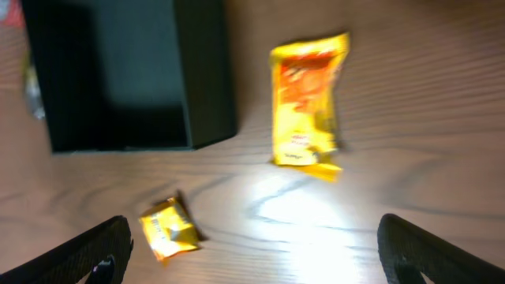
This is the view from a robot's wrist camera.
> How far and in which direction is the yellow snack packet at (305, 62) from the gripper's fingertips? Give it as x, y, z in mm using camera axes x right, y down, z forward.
(47, -101, 120)
